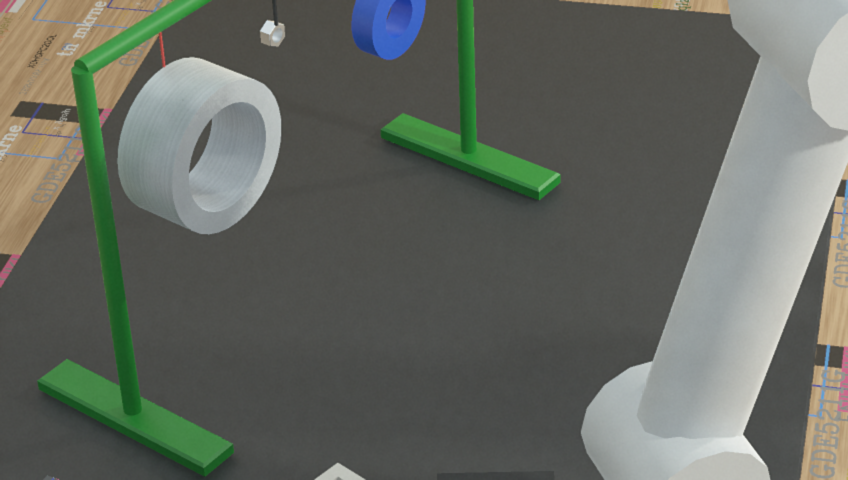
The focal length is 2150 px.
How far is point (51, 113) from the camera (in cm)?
317.1
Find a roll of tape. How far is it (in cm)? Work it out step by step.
Location: (174, 136)
Endpoints: (167, 219), (230, 71)
Span in pixels = sqrt((230 - 167)**2 + (219 - 71)**2) = 161 px
Physical span ~ 10.5 cm
Distance from the camera = focal length * physical span / span in pixels = 2150 * 10.5 / 161 = 140.2 cm
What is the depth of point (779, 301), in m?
1.207
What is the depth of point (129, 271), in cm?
165.3
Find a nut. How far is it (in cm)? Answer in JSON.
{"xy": [272, 33], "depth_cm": 148.4}
